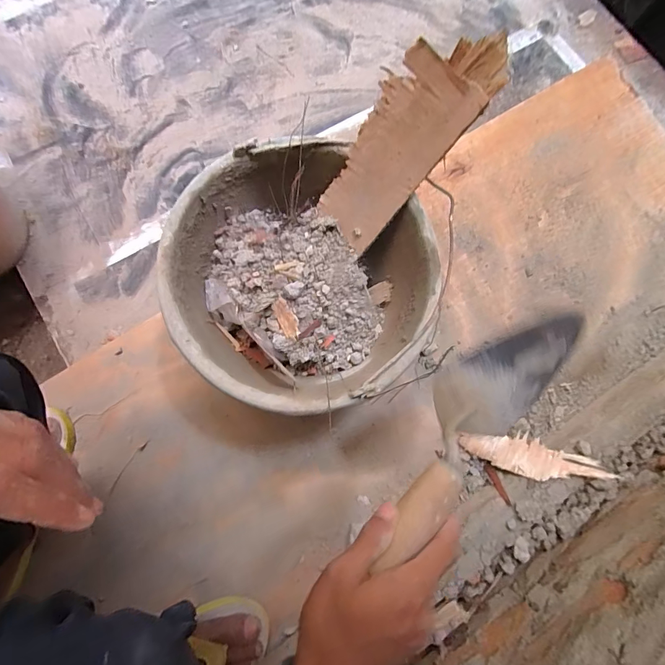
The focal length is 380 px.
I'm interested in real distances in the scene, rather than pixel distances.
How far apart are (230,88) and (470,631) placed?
2.783ft

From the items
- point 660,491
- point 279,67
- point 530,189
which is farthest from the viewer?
point 279,67

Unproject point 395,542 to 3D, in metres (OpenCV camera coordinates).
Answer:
(0.044, 0.145, 0.261)

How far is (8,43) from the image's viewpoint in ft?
2.098

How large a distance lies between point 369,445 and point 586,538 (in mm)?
271

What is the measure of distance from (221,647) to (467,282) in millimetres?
545

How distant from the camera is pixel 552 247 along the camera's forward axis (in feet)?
1.858

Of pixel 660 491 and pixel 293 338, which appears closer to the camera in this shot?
pixel 293 338

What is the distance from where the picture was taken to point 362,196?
389mm

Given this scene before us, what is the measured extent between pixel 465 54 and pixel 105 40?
68.0 cm

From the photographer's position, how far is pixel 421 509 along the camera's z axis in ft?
0.888

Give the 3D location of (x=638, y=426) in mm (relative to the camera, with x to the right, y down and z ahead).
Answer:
(396, 121, 487)

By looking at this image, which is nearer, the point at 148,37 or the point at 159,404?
the point at 159,404

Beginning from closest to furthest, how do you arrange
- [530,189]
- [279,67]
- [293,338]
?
[293,338], [530,189], [279,67]

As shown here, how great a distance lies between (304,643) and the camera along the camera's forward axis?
0.763 ft

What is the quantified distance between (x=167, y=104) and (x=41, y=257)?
1.054 feet

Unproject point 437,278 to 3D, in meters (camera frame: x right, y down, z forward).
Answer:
(0.102, -0.053, 0.365)

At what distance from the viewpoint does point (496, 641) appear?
0.386 meters

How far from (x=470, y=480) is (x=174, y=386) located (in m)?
0.412

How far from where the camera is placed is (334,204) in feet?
1.355

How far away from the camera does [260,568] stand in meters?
0.465

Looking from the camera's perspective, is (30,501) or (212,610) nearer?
(30,501)

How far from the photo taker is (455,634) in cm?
42.1
